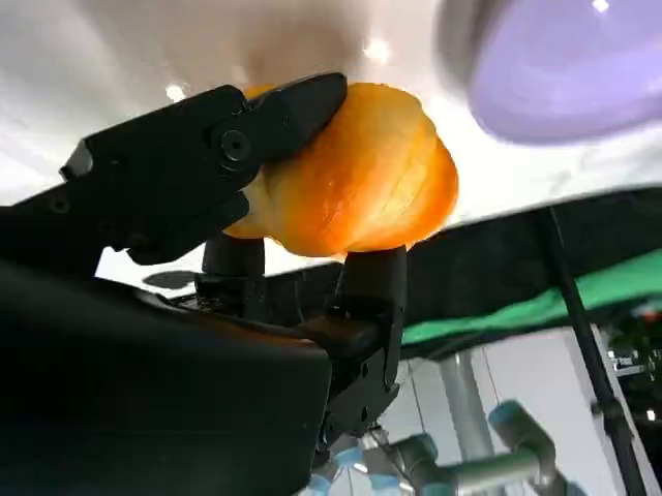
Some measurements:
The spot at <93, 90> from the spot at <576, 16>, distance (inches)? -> ~8.3 in
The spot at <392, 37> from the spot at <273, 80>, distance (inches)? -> ~2.2 in
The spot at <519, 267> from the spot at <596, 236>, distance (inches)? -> ~5.7 in
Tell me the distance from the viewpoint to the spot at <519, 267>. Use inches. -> I'd say 27.9 in.
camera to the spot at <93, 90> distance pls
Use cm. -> Roughly 16.7 cm from the viewpoint.
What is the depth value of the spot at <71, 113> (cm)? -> Roughly 17.8 cm from the viewpoint.
